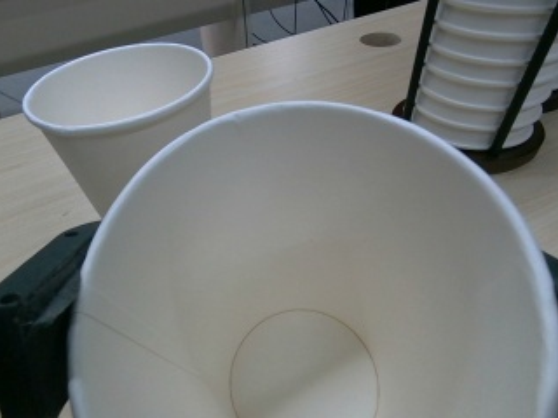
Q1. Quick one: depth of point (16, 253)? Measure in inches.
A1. 9.3in.

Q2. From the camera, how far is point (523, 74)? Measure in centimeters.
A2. 23.4cm.

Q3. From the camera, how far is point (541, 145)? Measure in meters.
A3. 0.301m.

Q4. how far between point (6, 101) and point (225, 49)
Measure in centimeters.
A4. 101.5cm.

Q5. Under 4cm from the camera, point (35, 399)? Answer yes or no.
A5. No.

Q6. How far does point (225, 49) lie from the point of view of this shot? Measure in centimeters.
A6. 186.6cm.

